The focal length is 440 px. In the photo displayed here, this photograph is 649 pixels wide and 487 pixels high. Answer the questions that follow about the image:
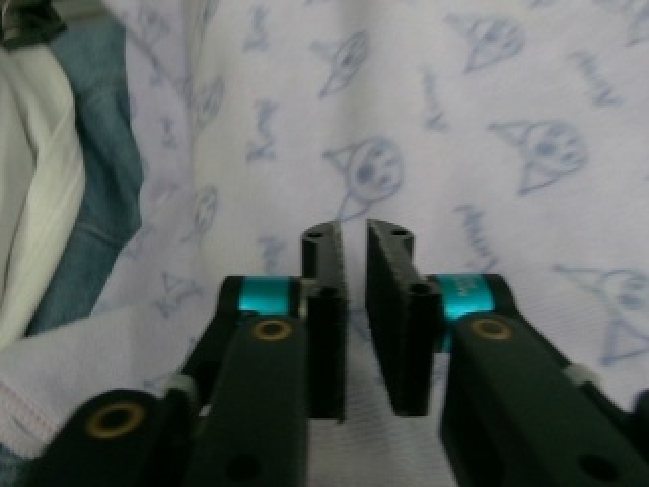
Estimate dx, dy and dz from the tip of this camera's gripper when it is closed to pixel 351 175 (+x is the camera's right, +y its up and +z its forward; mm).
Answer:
(4, 28, 30)

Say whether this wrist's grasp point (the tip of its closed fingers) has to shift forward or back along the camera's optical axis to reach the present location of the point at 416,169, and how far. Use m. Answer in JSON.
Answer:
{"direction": "forward", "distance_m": 0.030}

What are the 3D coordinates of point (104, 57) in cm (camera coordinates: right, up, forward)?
(-15.4, 13.0, 30.0)

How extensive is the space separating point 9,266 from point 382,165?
18.4 centimetres

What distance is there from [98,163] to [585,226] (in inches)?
10.59

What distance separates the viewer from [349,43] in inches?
6.76

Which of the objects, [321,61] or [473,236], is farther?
[321,61]

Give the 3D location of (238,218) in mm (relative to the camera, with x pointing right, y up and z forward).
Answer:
(-29, 8, 145)

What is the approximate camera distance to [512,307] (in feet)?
0.263

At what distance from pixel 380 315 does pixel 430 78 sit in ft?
0.346

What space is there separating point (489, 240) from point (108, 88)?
0.273 m

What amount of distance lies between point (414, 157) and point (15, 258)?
191mm

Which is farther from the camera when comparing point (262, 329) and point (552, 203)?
point (552, 203)

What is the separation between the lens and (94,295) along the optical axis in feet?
0.728

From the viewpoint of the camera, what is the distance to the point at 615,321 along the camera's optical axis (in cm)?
11.6

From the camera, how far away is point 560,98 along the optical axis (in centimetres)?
15.3

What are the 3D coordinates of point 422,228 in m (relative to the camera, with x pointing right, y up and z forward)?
(0.029, 0.005, 0.132)

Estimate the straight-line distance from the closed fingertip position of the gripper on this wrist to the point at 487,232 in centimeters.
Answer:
4.8

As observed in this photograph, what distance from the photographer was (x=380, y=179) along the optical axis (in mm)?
141

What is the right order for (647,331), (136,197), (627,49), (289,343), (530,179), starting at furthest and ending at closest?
1. (136,197)
2. (627,49)
3. (530,179)
4. (647,331)
5. (289,343)

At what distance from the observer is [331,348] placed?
0.079 metres

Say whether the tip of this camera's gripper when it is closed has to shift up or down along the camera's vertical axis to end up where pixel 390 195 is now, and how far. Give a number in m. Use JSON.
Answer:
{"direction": "up", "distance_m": 0.021}

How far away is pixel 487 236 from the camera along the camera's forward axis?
0.130 metres

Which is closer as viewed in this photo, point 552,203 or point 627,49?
point 552,203

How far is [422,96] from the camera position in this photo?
0.516ft

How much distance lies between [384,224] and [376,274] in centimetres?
1.7

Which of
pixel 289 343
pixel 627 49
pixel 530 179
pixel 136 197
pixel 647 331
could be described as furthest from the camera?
pixel 136 197
